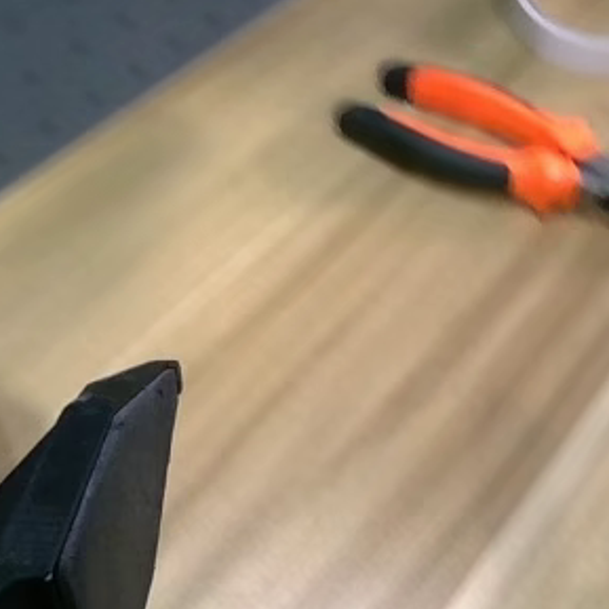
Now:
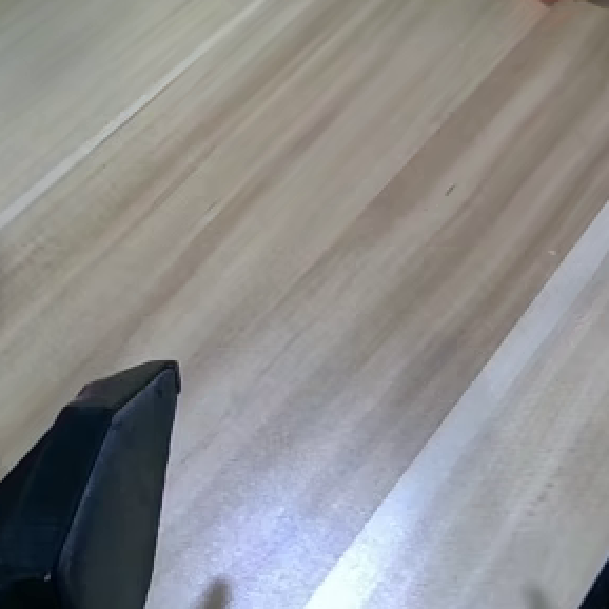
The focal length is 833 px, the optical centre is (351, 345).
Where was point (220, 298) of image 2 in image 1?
[250, 487]
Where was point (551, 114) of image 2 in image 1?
[543, 320]
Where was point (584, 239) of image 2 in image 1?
[574, 434]
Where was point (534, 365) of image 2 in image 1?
[528, 552]
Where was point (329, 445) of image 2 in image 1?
out of view
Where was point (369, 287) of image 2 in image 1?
[382, 479]
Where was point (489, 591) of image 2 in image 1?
out of view
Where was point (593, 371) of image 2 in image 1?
[582, 559]
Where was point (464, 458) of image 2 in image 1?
out of view
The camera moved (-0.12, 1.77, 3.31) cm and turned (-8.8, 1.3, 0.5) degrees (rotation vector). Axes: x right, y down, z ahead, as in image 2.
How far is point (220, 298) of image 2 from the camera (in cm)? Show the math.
In image 1: (250, 487)
Lens distortion: small
Without the rotation = (250, 487) rotated by (8.8, -1.3, -0.5) degrees = (233, 359)
Parallax in y = 359 − 298 = 61 px
Pixels from centre = 359 − 345 = 14 px
Depth = (focal length × move down − pixels from centre × move ahead) / parallax = (833 × 1.77 − 14 × 3.31) / 61 = (1474.41 − 46.34) / 61 = 1428.07 / 61 = 23.4 cm
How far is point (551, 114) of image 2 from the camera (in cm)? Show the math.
In image 1: (543, 320)
Lens distortion: small
Without the rotation = (543, 320) rotated by (8.8, -1.3, -0.5) degrees = (525, 189)
Parallax in y = 189 − 114 = 75 px
Pixels from centre = 189 − 345 = -156 px
Depth = (focal length × move down − pixels from centre × move ahead) / parallax = (833 × 1.77 − (-156) × 3.31) / 75 = (1474.41 − (-516.36)) / 75 = 1990.77 / 75 = 26.5 cm
